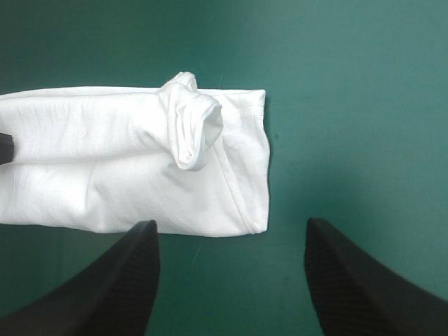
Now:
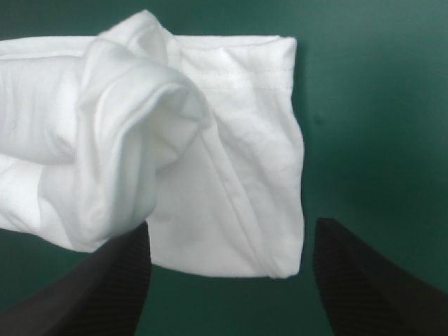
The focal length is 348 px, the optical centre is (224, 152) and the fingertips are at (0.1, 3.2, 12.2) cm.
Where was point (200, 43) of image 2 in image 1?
[208, 92]
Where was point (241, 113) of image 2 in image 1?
[233, 132]
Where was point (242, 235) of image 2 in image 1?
[234, 206]
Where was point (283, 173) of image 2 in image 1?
[257, 166]
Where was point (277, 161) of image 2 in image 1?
[254, 159]
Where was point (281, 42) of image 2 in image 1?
[258, 91]
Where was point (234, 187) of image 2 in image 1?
[230, 174]
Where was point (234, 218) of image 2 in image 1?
[229, 195]
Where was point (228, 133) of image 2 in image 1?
[225, 141]
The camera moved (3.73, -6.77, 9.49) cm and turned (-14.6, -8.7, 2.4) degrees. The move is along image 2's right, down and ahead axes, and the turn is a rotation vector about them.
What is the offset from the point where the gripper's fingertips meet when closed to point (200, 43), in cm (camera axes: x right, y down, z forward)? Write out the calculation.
Same point in image 1: (208, 92)
Lens distortion: small
With the camera's turn undone = (208, 92) rotated by (14.6, 8.7, -2.4) degrees = (257, -7)
Shift in x = 257 - 200 = 57 px
Pixels from centre = 257 - 224 = 33 px
Depth = (focal length * move right - pixels from centre * move ahead) / shift = (348 * 3.73 - 33 * 9.49) / 57 = (1298.04 - 313.17) / 57 = 984.87 / 57 = 17.3 cm
Right of the camera = (x - centre x) * depth / focal length = (200 - 224) * 17.3 / 348 = -1.2 cm
Down from the camera = (y - centre y) * depth / focal length = (43 - 152) * 17.3 / 348 = -5.4 cm
From the fingertips = (right, down, depth) - fingertips = (-1.2, -5.4, 17.3) - (0.1, 3.2, 12.2) = (-1.3, -8.6, 5.1) cm
Between the fingers? no
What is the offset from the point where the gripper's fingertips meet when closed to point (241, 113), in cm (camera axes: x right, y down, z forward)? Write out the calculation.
Same point in image 1: (233, 132)
Lens distortion: small
With the camera's turn undone = (233, 132) rotated by (14.6, 8.7, -2.4) degrees = (286, 37)
Shift in y = 37 - 113 = -76 px
Pixels from centre = 37 - 152 = -115 px
Depth = (focal length * move down - pixels from centre * move ahead) / shift = (348 * (-6.77) - (-115) * 9.49) / (-76) = (-2355.96 - (-1091.35)) / (-76) = -1264.61 / (-76) = 16.6 cm
Right of the camera = (x - centre x) * depth / focal length = (241 - 224) * 16.6 / 348 = 0.8 cm
Down from the camera = (y - centre y) * depth / focal length = (113 - 152) * 16.6 / 348 = -1.9 cm
From the fingertips = (right, down, depth) - fingertips = (0.8, -1.9, 16.6) - (0.1, 3.2, 12.2) = (0.7, -5.1, 4.4) cm
Between the fingers? no
